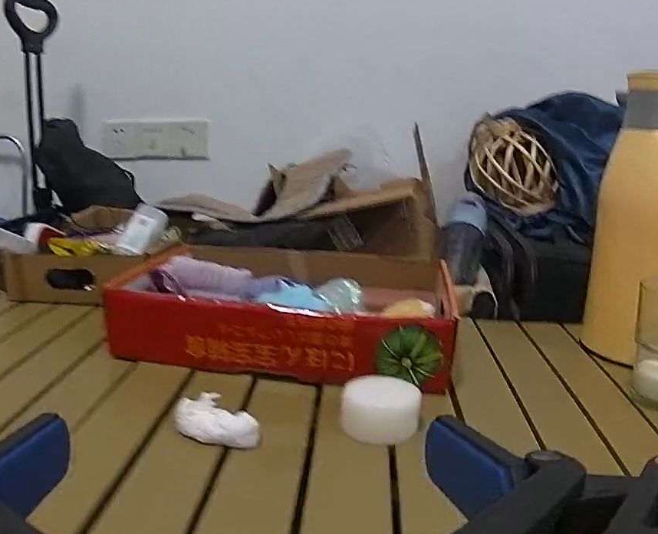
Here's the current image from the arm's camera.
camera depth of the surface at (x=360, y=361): 48.1 cm
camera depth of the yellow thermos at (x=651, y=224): 51.6 cm
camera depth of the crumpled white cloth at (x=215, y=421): 38.9 cm
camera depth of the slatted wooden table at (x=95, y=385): 45.9 cm
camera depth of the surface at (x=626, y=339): 54.2 cm
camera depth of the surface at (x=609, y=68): 114.0 cm
